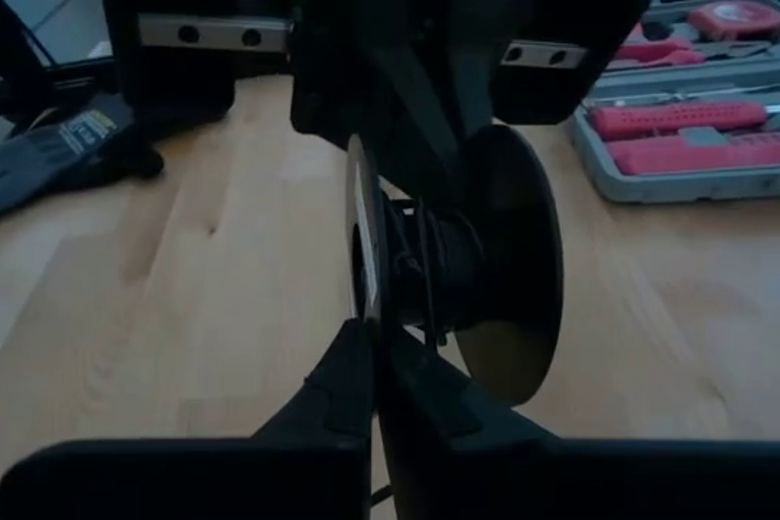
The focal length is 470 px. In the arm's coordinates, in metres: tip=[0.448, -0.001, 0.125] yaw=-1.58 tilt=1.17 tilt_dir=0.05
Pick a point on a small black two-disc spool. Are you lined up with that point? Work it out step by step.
Small black two-disc spool: at (458, 266)
Where the gripper would land if lowered vertically: (374, 340)
Error right in the image ≈ 0.023 m
Error up in the image ≈ 0.017 m
Image right, in the arm's axes = (cos(yaw), sin(yaw)) = (cos(-1.58), sin(-1.58)) = (-0.009, -1.000)
Image up, in the arm's axes = (-sin(yaw), cos(yaw)) = (1.000, -0.009)
Move = error right × image right + error up × image up = 0.023 × (-0.009, -1.000) + 0.017 × (1.000, -0.009) = (0.017, -0.023) m
Target = tip + move = (0.448, -0.001) + (0.017, -0.023) = (0.465, -0.024) m
Length of the move = √(0.017² + (-0.023)²) = 0.029 m
Lined up (within 0.02 m)? 0.029 ≥ 0.02, so no
